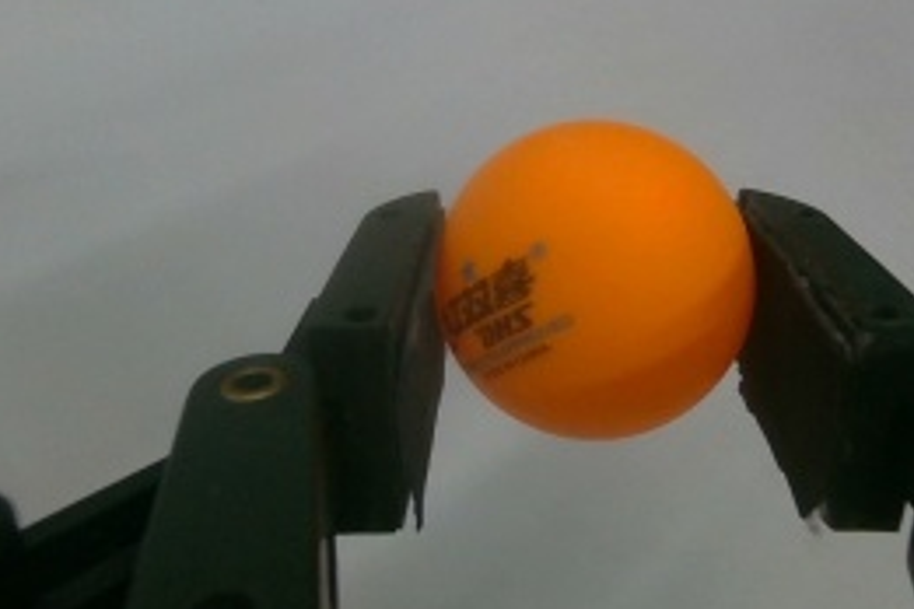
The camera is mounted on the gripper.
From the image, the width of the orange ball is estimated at 0.034 m.
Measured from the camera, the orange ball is 0.070 m away.
